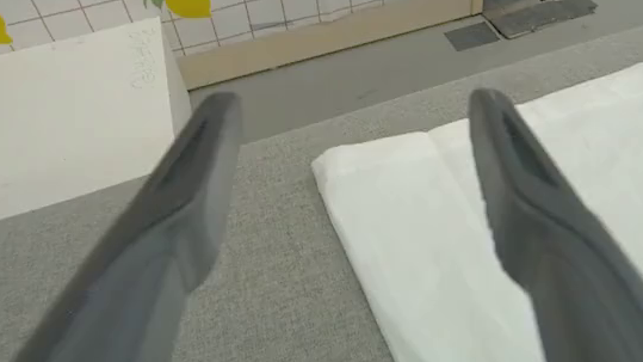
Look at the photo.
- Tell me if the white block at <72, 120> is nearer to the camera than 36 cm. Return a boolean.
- false
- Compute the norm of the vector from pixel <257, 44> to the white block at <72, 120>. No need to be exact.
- 29 cm
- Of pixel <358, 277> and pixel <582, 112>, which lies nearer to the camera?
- pixel <358, 277>
